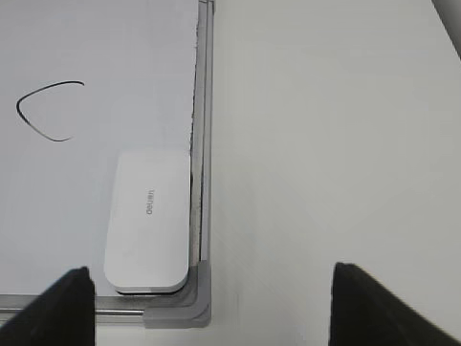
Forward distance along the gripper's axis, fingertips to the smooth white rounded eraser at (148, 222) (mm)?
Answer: 252mm.
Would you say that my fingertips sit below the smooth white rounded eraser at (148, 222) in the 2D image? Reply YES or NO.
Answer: YES.
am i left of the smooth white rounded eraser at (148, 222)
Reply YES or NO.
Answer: NO.
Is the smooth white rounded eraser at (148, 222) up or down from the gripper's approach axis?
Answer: Down.
